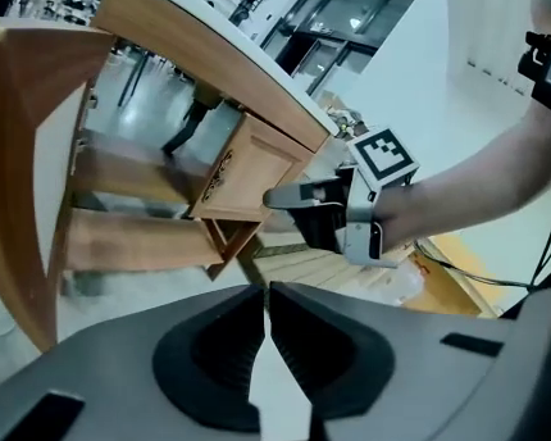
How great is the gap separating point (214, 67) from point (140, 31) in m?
0.121

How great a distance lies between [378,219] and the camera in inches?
8.31

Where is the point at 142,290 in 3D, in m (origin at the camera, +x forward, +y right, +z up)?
(0.601, -0.466, -0.265)

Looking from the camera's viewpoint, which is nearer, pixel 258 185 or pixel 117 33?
pixel 117 33

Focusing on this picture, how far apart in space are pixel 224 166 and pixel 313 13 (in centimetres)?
540.6

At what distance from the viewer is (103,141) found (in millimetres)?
350

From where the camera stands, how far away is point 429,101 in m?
1.812

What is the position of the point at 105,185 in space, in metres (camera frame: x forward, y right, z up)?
(0.296, -0.331, 0.058)

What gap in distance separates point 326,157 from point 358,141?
2.412 metres

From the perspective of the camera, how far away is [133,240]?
0.559 meters

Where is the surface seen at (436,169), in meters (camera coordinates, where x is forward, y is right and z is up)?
(1.861, 1.887, 0.521)

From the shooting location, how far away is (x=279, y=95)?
1.095ft

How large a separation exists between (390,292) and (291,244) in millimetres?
1149

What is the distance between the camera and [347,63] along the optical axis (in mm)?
2721

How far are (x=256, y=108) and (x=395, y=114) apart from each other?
2649 millimetres

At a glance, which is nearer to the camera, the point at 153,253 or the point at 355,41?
the point at 153,253

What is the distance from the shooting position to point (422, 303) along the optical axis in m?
1.736

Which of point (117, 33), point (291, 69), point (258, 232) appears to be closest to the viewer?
point (117, 33)

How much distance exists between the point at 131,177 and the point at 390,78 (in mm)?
3200

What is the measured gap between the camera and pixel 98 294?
473 mm

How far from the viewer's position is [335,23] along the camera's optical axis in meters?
2.736

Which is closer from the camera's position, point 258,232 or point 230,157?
point 230,157

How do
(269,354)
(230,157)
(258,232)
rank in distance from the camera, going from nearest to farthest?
(230,157)
(269,354)
(258,232)
